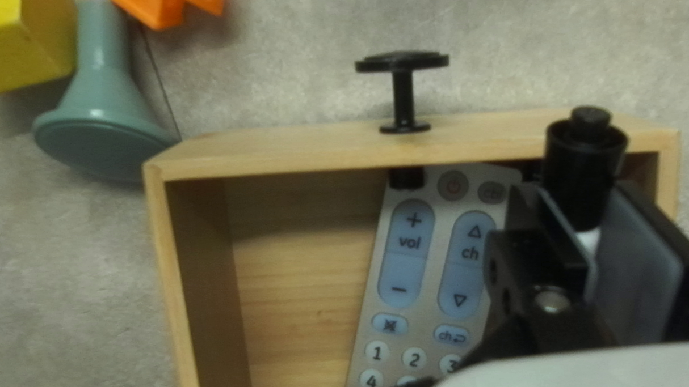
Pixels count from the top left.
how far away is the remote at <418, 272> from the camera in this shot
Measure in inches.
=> 9.1
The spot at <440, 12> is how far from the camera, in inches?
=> 9.4
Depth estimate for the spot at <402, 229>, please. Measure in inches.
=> 9.0
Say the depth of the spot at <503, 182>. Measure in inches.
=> 8.8
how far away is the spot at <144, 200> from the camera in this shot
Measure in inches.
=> 10.6
